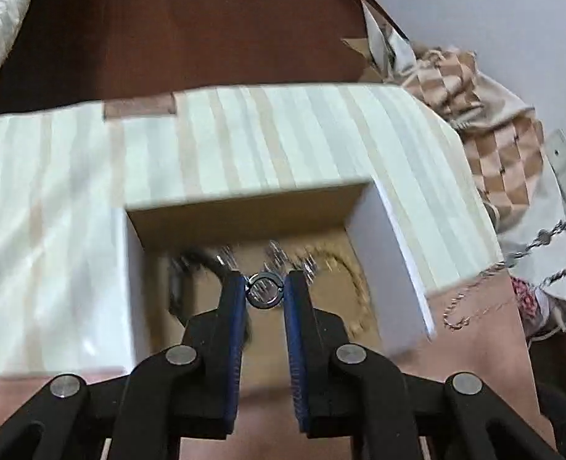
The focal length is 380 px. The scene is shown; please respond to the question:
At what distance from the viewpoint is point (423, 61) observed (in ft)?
2.74

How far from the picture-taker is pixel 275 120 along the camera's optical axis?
363 mm

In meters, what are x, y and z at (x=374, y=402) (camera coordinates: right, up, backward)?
(0.019, -0.036, -0.072)

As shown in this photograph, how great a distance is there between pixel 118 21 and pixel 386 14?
95.8cm

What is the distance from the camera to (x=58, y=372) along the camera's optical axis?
0.23 m

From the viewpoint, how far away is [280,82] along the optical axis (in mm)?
1029

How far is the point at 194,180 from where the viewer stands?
319 millimetres

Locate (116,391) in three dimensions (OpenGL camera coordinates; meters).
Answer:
(-0.038, -0.040, -0.078)

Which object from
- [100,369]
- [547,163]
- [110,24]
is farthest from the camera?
[110,24]

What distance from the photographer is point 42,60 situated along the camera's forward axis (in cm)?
92.6

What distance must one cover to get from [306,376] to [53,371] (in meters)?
0.23

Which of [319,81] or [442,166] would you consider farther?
[319,81]

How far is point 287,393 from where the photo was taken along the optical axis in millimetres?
256

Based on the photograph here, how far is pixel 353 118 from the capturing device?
37.7 cm

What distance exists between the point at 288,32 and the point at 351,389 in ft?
4.16

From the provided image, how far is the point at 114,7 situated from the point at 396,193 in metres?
1.27

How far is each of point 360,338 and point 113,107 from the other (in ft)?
1.02

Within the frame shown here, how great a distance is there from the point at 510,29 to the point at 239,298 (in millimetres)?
969

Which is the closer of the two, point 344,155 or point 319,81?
point 344,155

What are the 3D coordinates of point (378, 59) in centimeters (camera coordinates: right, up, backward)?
(23.3, 39.9, -81.3)

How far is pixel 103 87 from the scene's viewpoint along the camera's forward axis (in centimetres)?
91.8

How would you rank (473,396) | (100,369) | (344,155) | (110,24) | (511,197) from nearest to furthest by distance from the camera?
(473,396) → (100,369) → (344,155) → (511,197) → (110,24)

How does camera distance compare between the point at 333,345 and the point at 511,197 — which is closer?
the point at 333,345
